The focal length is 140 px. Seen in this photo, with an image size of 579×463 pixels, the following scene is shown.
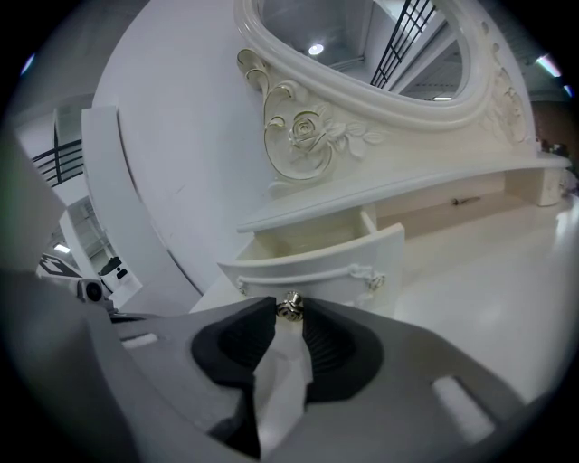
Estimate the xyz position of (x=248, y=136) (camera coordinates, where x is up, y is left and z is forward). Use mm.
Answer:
(219, 97, 269)

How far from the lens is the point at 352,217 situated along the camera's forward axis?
14.2cm

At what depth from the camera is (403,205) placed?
0.20 metres

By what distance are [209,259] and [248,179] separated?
420 mm

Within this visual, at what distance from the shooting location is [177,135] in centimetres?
30.8

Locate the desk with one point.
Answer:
(494, 299)

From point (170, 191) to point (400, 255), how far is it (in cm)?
68.3

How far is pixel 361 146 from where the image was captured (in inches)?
7.58

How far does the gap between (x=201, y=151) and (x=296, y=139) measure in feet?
0.98

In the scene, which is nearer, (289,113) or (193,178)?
(289,113)

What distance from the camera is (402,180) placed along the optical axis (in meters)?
0.10

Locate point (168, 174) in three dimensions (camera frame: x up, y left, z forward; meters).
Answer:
(0.214, 0.463, 0.394)

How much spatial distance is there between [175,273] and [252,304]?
36.08 inches

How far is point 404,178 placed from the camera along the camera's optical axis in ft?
0.34

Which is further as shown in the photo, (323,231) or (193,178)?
(193,178)

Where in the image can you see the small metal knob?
[289,305]

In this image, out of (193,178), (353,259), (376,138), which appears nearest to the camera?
(353,259)

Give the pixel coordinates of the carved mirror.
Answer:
(362, 55)

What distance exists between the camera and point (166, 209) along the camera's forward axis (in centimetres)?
48.9

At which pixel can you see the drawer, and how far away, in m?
(317, 267), 0.101 m

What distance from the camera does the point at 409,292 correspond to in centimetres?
11.7
